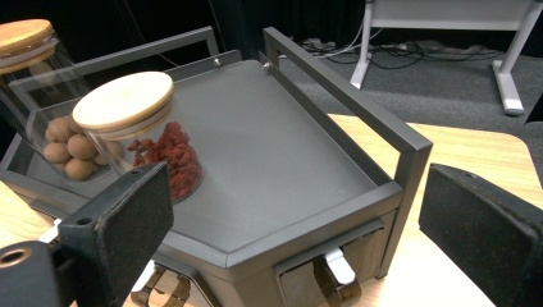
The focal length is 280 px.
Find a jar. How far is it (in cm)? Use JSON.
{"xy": [127, 114], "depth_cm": 16.7}
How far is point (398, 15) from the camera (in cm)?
155.4
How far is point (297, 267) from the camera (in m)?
0.18
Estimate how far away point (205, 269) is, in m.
0.18
